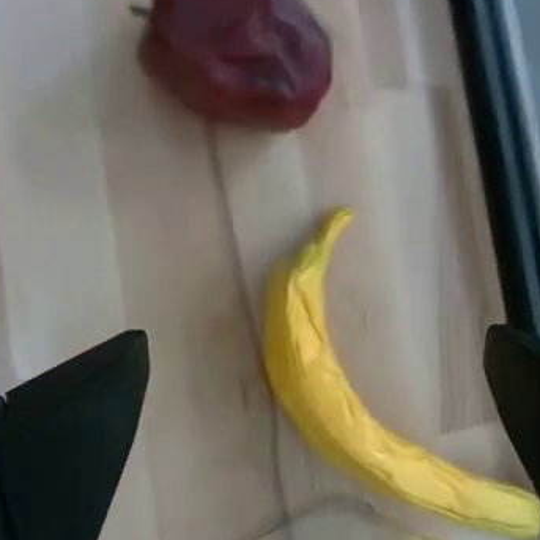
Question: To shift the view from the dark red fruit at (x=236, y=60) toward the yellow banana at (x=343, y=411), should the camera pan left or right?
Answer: right

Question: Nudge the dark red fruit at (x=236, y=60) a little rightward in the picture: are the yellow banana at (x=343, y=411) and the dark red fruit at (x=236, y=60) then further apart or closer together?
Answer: closer together

